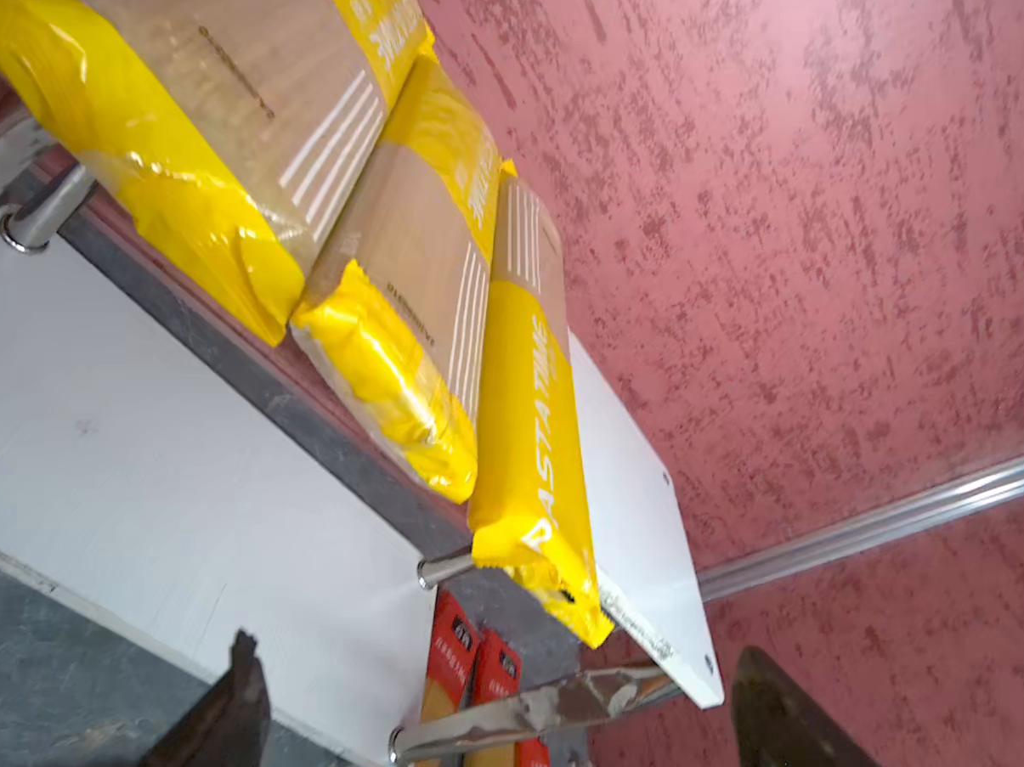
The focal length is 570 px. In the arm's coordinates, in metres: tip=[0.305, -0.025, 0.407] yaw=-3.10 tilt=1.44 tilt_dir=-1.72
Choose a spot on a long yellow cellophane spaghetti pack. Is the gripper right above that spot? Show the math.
Long yellow cellophane spaghetti pack: pixel (209, 67)
Spot straight below the gripper: left of the image
Offset right in the image ≈ -0.090 m (measured parallel to the ground, though from here the point appears right of the landing spot)
Offset up in the image ≈ 0.119 m
Image right, in the arm's axes = (cos(yaw), sin(yaw)) = (cos(-3.10), sin(-3.10)) = (-0.999, -0.042)
Image up, in the arm's axes = (-sin(yaw), cos(yaw)) = (0.042, -0.999)
Move = offset right × image right + offset up × image up = -0.090 × (-0.999, -0.042) + 0.119 × (0.042, -0.999) = (0.095, -0.115) m
Target = tip + move = (0.305, -0.025) + (0.095, -0.115) = (0.400, -0.140) m
Length of the move = √(0.095² + (-0.115)²) = 0.149 m
Lined up (within 0.02 m)? 0.149 ≥ 0.02, so no
